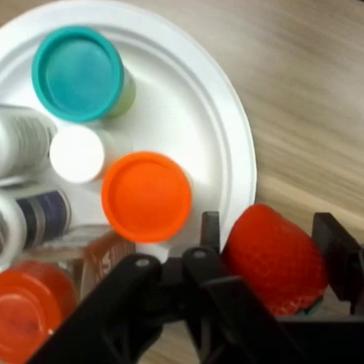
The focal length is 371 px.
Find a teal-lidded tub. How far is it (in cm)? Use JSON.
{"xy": [77, 73], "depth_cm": 20.5}
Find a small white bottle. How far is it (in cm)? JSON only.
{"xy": [77, 154], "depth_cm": 20.5}
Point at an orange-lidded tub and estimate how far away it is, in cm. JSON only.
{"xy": [146, 197], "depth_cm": 20.7}
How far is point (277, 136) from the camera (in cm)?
24.5
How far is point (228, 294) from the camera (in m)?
0.096
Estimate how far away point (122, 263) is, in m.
0.118
